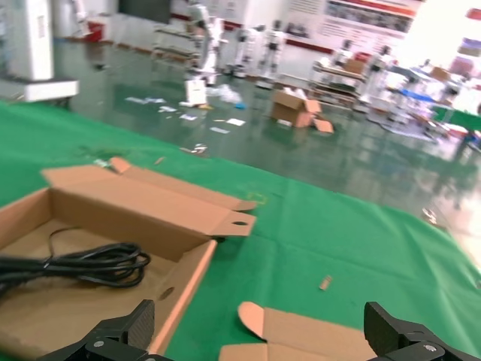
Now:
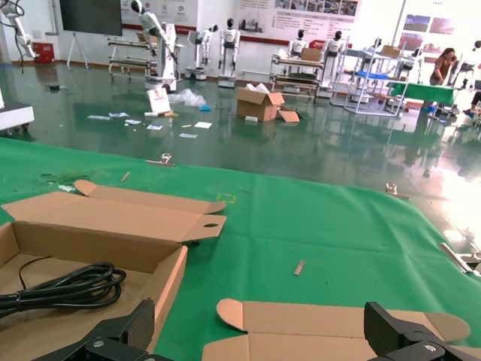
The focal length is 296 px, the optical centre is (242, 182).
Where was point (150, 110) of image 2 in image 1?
[186, 100]
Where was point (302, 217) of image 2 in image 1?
[332, 230]
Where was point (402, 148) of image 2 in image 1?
[435, 175]
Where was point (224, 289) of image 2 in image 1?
[246, 291]
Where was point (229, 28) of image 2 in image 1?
[275, 29]
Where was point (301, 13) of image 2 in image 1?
[350, 24]
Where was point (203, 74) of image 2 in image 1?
[242, 71]
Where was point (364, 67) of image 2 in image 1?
[407, 86]
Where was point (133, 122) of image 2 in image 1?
[168, 109]
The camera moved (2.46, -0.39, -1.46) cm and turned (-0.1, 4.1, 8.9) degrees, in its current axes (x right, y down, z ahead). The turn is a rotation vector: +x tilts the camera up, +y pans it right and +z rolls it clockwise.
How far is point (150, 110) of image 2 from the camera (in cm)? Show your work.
Match in image 1: (186, 100)
Lens distortion: small
Without the rotation = (186, 100) rotated by (0.1, -4.1, -8.9) degrees = (151, 109)
Shift in x = 151 − 150 = 1 px, too small to triangulate
Depth ≈ 405.3 cm
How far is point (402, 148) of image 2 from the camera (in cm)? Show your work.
Match in image 1: (435, 175)
Lens distortion: small
Without the rotation = (435, 175) rotated by (0.1, -4.1, -8.9) degrees = (403, 148)
Shift in x = 403 − 402 = 1 px, too small to triangulate
Depth ≈ 375.5 cm
